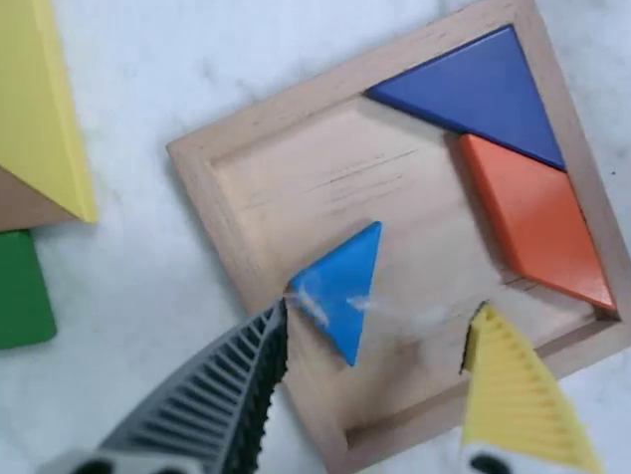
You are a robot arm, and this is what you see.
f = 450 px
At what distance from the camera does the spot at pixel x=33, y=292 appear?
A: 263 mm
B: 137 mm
B
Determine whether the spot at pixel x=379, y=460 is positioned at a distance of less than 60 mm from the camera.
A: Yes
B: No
B
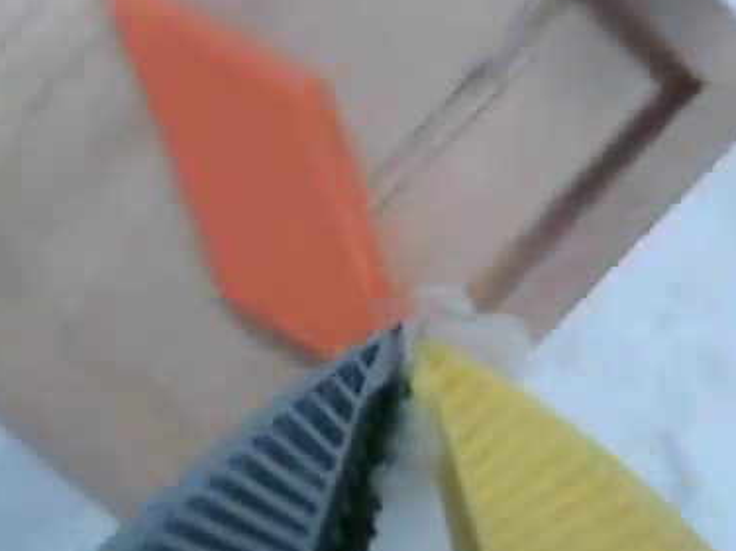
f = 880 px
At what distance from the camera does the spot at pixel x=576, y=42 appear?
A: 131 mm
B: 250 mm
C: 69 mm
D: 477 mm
A
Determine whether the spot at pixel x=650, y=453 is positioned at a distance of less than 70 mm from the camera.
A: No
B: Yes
A
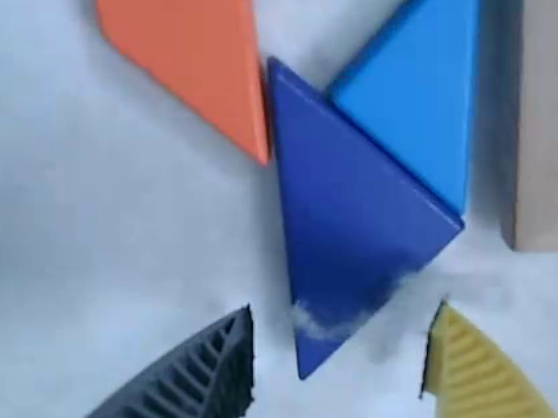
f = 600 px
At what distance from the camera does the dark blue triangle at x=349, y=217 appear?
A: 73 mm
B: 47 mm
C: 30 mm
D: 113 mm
D
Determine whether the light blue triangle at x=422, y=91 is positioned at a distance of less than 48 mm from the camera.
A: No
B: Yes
A
